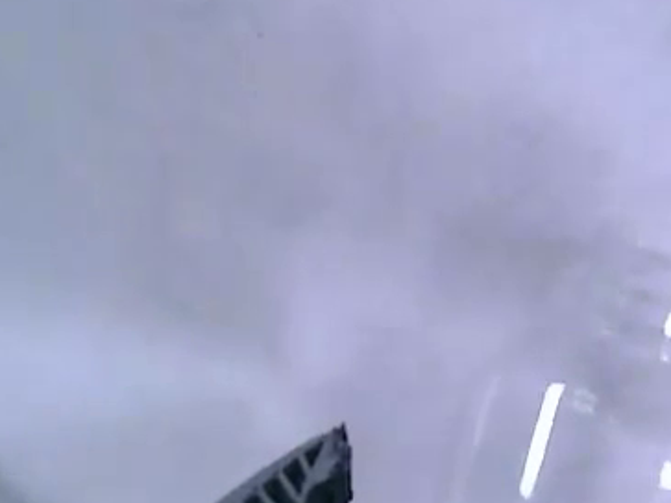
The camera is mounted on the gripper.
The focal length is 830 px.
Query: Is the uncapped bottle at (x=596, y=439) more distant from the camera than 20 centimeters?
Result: no
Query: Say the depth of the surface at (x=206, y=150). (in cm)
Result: 13.5 centimeters
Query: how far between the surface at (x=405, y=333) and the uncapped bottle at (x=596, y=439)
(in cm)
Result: 4.0 centimeters
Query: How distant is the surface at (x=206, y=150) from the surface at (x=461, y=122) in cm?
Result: 4.0 centimeters
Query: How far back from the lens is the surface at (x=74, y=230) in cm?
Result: 13.8 centimeters
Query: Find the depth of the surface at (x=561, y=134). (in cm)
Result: 13.4 centimeters
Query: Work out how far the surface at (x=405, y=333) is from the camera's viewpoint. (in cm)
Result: 14.1 centimeters
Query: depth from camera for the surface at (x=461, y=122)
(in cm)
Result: 13.4 centimeters
